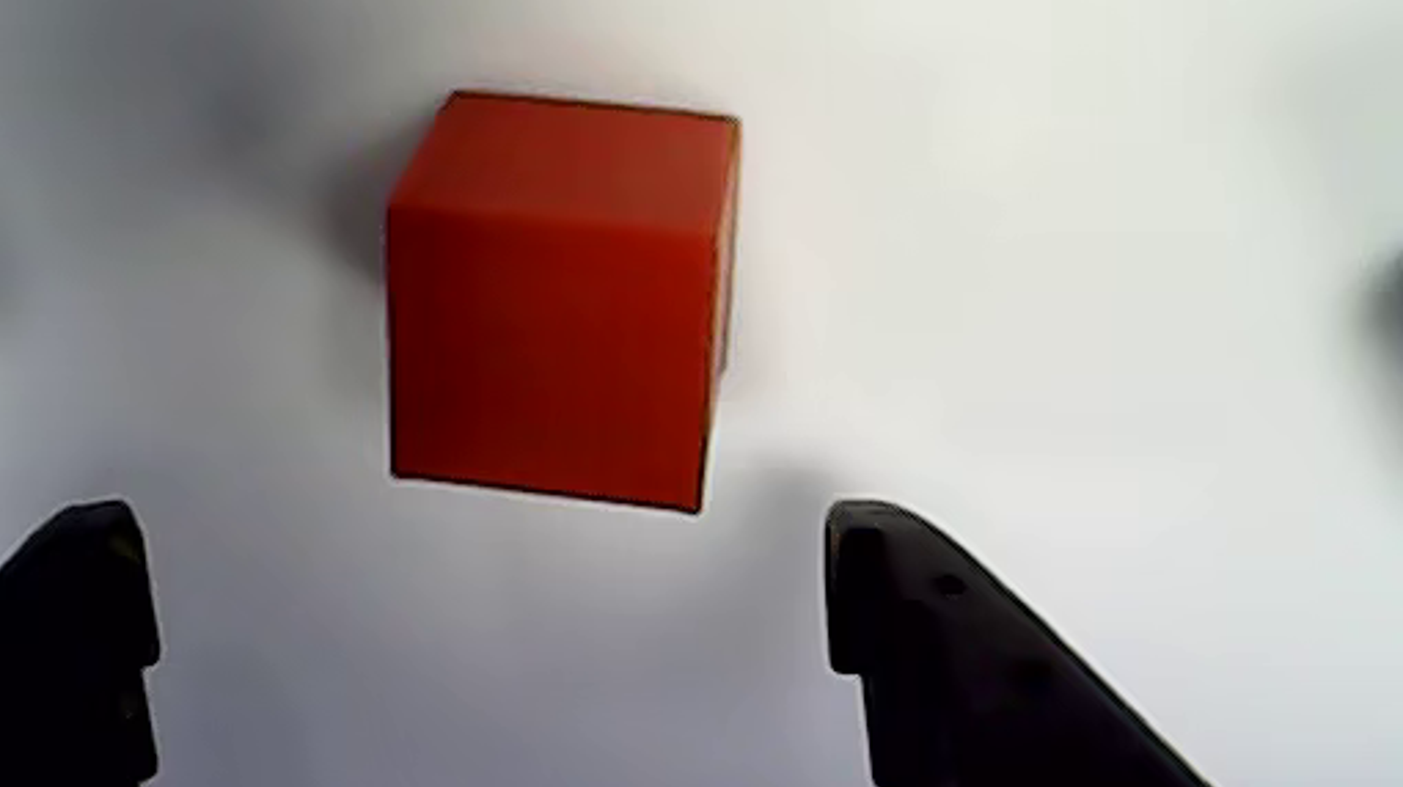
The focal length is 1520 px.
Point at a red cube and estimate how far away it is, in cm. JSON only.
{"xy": [557, 227], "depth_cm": 8.0}
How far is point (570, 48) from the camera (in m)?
0.09
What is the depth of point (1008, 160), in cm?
9.3
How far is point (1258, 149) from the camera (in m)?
0.09
